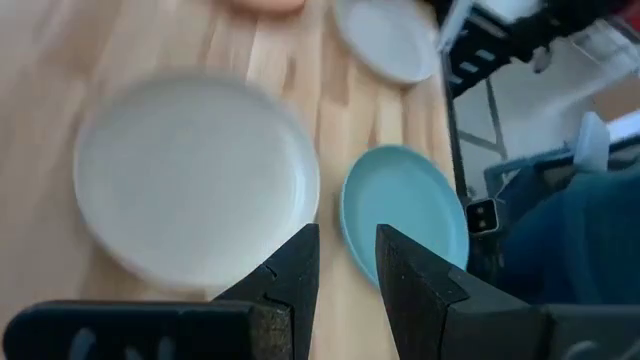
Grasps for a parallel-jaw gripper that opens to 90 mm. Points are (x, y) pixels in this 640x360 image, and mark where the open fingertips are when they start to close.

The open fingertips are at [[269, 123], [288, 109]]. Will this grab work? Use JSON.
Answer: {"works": true}

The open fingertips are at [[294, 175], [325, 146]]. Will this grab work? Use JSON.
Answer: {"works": false, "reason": "slips"}

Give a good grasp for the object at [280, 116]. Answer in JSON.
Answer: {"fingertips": [[269, 134], [300, 116]]}

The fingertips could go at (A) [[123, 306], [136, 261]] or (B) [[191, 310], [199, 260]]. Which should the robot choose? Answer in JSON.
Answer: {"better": "B", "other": "misses"}

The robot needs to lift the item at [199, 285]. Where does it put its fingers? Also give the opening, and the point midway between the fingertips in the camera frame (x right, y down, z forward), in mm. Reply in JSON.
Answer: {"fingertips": [[185, 304], [194, 264]], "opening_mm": 31, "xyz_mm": [-107, 82, 264]}

